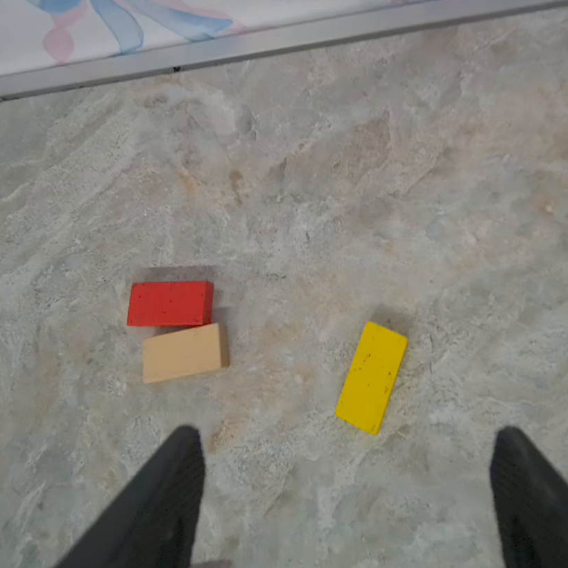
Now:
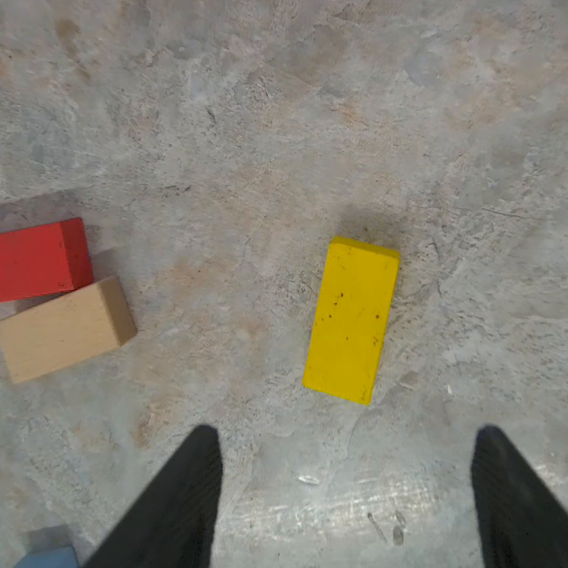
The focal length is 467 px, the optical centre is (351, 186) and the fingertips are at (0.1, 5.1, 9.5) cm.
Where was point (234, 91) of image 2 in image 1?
[323, 225]
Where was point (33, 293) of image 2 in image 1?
[175, 322]
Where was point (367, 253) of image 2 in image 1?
[389, 331]
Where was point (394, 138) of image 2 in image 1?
[414, 268]
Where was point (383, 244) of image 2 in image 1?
[398, 331]
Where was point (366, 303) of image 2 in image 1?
[383, 363]
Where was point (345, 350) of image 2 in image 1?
[365, 393]
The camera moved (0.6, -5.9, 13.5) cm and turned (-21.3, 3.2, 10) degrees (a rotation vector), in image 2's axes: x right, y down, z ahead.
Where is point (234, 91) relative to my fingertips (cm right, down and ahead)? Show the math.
Same point in image 1: (323, 225)
Lens distortion: small
Without the rotation = (323, 225) rotated by (21.3, -3.2, -10) degrees = (287, 55)
Disparity in x = 287 - 234 = 53 px
Pixels from centre = 287 - 351 = -64 px
Depth = (focal length * move right - pixels from centre * move ahead) / disparity = (467 * 0.6 - (-64) * 13.5) / 53 = (280.2 - (-864)) / 53 = 1144.2 / 53 = 21.6 cm
Right of the camera: about -5.4 cm
Down from the camera: about -4.1 cm
From the fingertips = (right, down, depth) - fingertips = (-5.4, -4.1, 21.6) - (0.1, 5.1, 9.5) = (-5.5, -9.2, 12.1) cm
Between the fingers? no
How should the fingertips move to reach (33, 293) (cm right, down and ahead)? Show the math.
Same point in image 1: (175, 322)
Lens distortion: small
Without the rotation = (175, 322) rotated by (21.3, -3.2, -10) degrees = (165, 176)
Disparity in x = 165 - 33 = 132 px
Pixels from centre = 165 - 351 = -186 px
Depth = (focal length * move right - pixels from centre * move ahead) / disparity = (467 * 0.6 - (-186) * 13.5) / 132 = (280.2 - (-2511)) / 132 = 2791.2 / 132 = 21.1 cm
Right of the camera: about -14.3 cm
Down from the camera: about 4.5 cm
From the fingertips = (right, down, depth) - fingertips = (-14.3, 4.5, 21.1) - (0.1, 5.1, 9.5) = (-14.4, -0.6, 11.6) cm
Between the fingers? no
